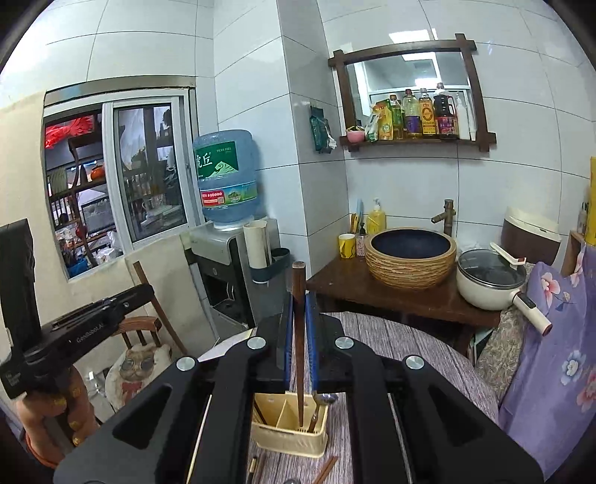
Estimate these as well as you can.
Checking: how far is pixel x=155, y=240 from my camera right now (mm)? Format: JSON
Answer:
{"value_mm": 913}
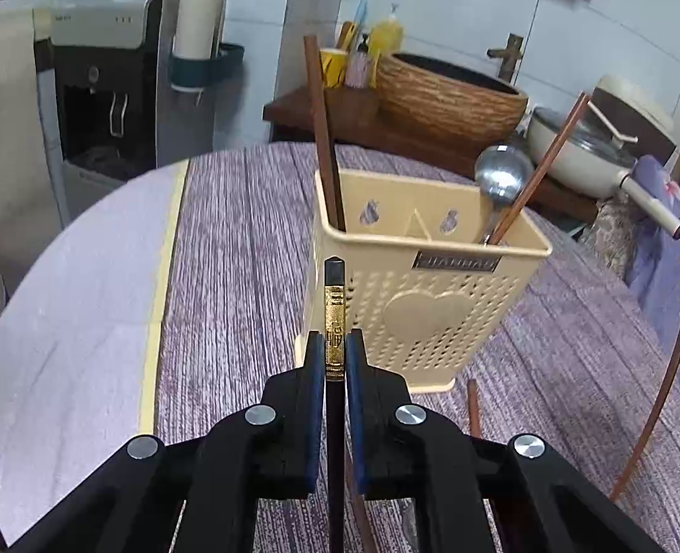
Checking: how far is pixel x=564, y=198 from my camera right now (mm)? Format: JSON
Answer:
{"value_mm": 714}
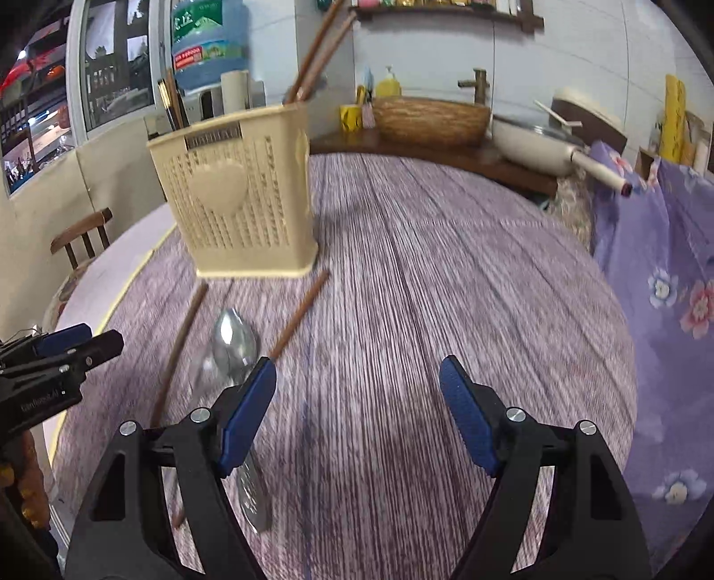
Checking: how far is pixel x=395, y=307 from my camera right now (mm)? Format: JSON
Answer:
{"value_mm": 225}
